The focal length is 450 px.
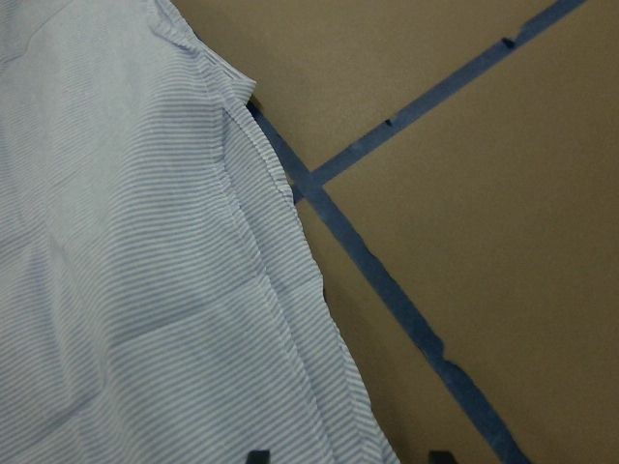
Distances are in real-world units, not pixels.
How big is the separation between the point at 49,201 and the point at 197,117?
0.092 meters

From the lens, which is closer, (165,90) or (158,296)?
(158,296)

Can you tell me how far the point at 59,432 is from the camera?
0.198 metres

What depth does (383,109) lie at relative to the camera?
223 millimetres

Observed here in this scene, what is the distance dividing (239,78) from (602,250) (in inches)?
7.51

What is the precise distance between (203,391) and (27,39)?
0.279m

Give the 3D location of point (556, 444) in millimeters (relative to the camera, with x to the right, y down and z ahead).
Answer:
(87, 76, 158)

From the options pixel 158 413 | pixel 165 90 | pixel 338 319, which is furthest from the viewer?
pixel 165 90

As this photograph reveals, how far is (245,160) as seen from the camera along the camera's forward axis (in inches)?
8.62

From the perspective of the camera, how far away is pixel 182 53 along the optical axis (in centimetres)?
23.5

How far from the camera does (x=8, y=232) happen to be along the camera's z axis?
246 mm

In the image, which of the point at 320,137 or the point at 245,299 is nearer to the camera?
the point at 245,299

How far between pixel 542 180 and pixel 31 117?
0.934ft

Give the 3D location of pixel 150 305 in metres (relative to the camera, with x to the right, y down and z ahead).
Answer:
(-0.065, 0.030, 0.180)

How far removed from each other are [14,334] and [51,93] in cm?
14.4

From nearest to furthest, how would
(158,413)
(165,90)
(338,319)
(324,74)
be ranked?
(158,413) < (338,319) < (165,90) < (324,74)

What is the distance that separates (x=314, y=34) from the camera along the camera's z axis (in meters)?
0.253

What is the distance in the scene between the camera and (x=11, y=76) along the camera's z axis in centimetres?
29.8

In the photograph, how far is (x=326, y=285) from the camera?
197mm

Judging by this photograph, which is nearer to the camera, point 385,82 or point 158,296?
point 158,296

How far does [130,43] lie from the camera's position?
0.254 m

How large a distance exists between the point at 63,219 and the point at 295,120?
0.126 metres

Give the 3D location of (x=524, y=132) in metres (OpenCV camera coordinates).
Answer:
(0.097, -0.044, 0.202)
